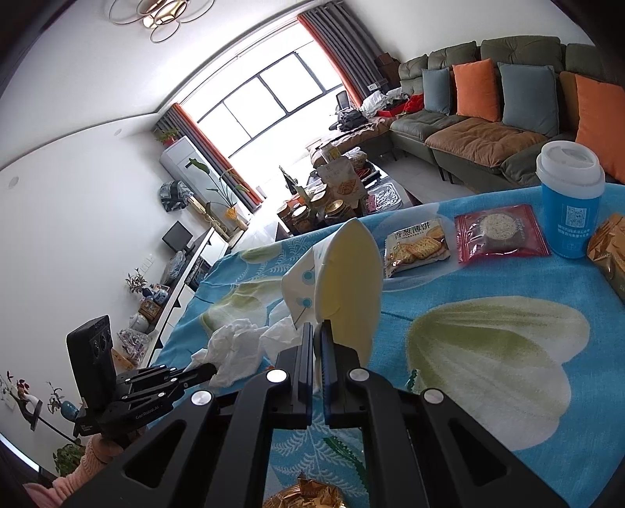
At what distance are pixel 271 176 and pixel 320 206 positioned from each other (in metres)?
3.99

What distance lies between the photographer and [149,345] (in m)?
1.53

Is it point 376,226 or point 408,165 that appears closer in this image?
point 376,226

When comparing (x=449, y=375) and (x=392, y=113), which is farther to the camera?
(x=392, y=113)

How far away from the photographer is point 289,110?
4.03 metres

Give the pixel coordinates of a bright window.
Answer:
(266, 106)

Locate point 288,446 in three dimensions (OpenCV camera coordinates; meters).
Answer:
(-0.019, 0.131, 0.143)

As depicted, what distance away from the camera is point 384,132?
6.199ft

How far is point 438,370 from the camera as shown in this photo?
12.7cm

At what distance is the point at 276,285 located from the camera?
1.000 ft

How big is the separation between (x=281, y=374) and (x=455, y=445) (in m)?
0.06

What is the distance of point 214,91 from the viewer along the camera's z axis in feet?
10.13

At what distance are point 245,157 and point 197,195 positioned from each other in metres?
1.86

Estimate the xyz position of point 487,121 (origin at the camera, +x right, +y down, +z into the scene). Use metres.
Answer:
(1.030, -0.886, 0.933)

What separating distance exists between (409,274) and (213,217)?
3.39m

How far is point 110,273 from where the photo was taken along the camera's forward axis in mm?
1644

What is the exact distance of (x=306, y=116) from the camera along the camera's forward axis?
4.10 metres

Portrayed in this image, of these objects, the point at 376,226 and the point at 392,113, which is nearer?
the point at 376,226
